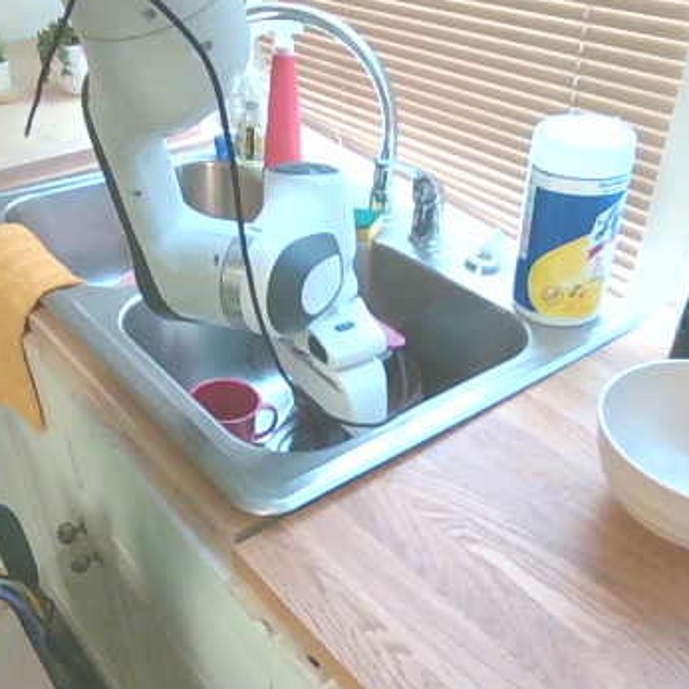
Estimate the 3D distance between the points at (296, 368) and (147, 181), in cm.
29.2
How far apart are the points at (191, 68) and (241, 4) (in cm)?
5.3
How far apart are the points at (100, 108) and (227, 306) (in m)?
0.190
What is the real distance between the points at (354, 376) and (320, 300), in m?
0.098
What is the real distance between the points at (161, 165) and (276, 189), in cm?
10.2
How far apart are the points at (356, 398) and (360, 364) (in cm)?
3.3
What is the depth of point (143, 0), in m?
0.450
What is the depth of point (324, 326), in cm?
75.7
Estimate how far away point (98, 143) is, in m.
0.593
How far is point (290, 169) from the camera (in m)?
0.692
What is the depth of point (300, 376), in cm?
85.7
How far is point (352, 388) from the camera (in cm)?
75.0
